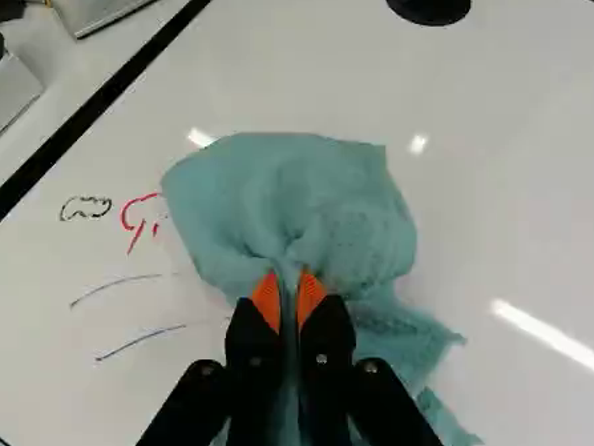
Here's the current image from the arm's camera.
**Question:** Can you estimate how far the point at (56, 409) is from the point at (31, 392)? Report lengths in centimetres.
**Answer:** 2.1 centimetres

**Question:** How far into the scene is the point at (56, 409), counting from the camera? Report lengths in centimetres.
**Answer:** 18.6 centimetres

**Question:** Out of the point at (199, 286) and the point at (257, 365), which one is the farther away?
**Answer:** the point at (199, 286)

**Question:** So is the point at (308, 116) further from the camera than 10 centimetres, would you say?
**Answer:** yes

